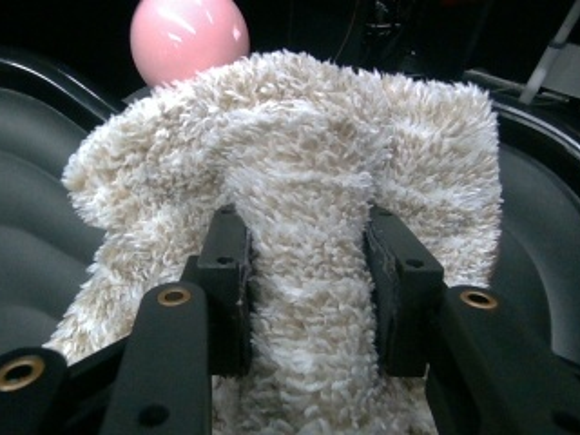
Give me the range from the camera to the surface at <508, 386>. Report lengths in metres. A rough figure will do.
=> 0.06 m
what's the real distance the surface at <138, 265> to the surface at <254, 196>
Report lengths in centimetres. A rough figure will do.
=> 5 cm
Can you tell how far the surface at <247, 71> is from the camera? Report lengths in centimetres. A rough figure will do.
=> 12 cm
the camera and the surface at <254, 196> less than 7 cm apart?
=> nope
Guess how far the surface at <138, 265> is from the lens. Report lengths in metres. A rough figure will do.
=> 0.12 m
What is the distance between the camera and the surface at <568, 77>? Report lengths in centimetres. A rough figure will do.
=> 131 cm
